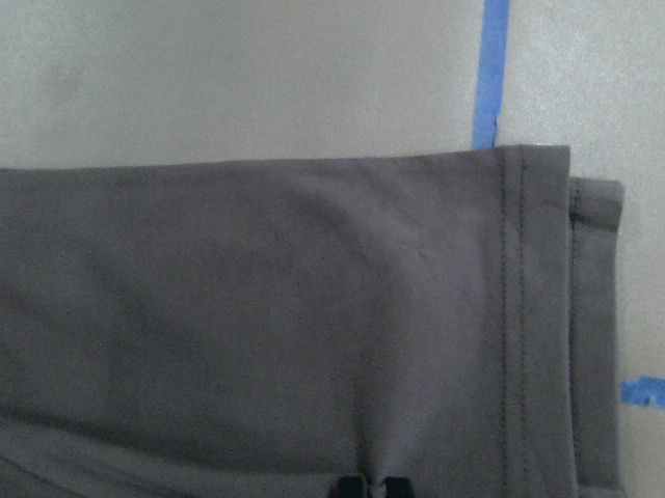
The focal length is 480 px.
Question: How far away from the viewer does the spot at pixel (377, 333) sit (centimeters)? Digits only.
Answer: 17.3

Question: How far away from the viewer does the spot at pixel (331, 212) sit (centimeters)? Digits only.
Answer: 18.7

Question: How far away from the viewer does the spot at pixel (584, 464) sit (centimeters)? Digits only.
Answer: 15.8

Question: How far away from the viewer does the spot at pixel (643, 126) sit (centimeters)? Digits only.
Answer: 18.4

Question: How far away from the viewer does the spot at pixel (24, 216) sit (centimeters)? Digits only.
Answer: 19.7

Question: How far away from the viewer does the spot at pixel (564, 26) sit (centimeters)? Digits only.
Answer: 19.6

